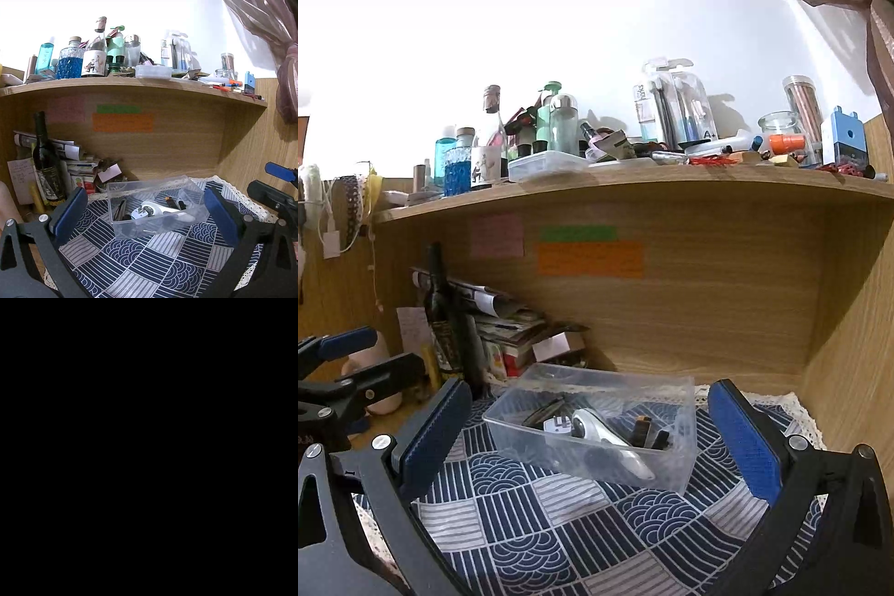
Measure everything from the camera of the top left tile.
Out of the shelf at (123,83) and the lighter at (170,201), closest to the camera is the shelf.
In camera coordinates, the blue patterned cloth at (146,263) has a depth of 21.4 cm.
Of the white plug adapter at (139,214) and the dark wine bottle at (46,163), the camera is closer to the dark wine bottle.
